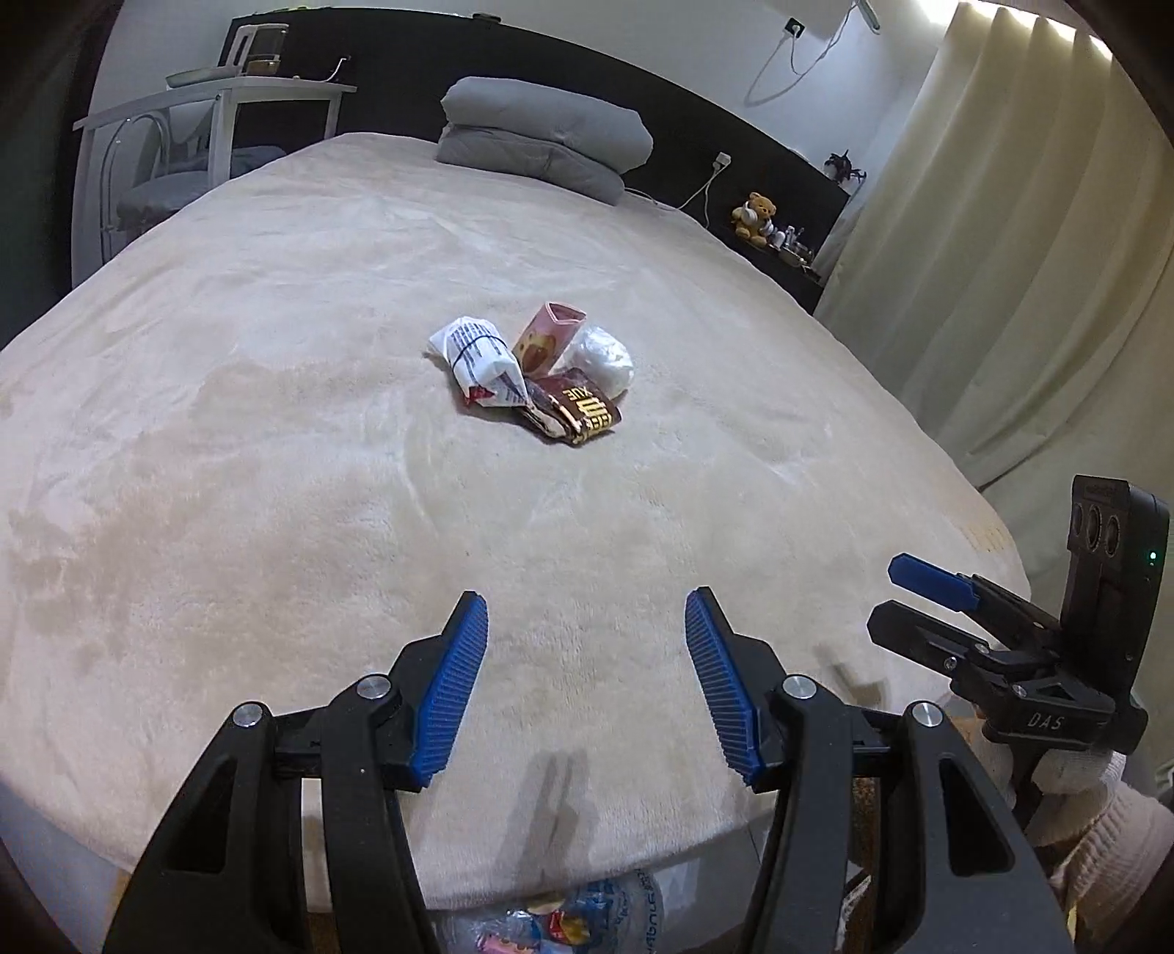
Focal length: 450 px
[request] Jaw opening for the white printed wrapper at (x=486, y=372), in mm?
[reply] 38 mm
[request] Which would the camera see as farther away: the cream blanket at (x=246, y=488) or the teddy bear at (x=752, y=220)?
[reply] the teddy bear
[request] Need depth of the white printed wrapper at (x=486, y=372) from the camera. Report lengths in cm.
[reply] 25.9 cm
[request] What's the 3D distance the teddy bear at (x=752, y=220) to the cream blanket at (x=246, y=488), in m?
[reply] 2.196 m
